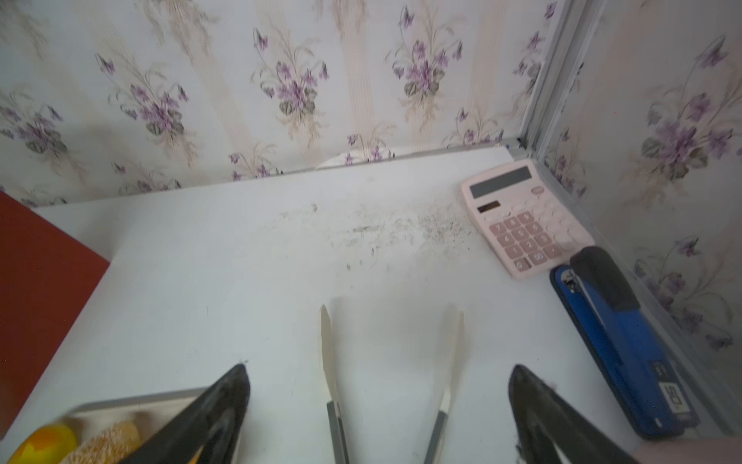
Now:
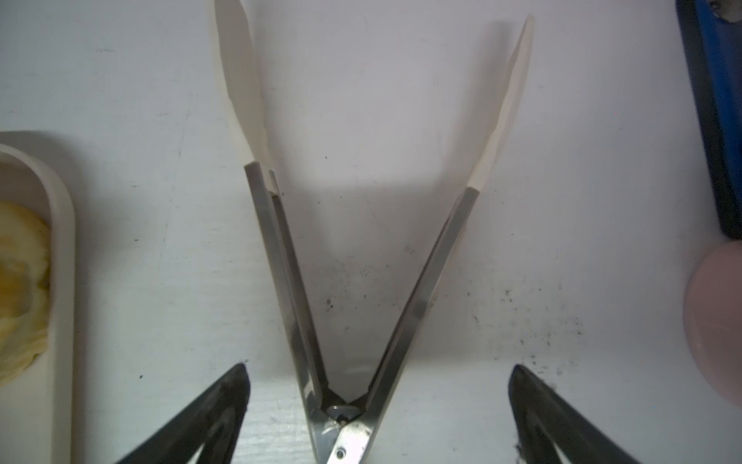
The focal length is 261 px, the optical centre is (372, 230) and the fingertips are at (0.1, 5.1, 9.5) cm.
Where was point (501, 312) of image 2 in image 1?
out of view
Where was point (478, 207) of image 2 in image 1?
[449, 425]
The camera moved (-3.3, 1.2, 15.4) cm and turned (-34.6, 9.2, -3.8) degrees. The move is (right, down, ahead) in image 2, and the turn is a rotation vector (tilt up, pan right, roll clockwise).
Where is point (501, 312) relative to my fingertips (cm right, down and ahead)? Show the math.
Match in image 1: out of view, so can't triangulate
Estimated depth: about 14.1 cm
Right of the camera: about 7.0 cm
Down from the camera: about 4.1 cm
From the fingertips = (right, down, depth) - fingertips = (7.0, 4.1, 14.1) - (0.1, 5.1, 9.5) = (6.9, -1.0, 4.6) cm
Would closing now pinch that exact spot? no
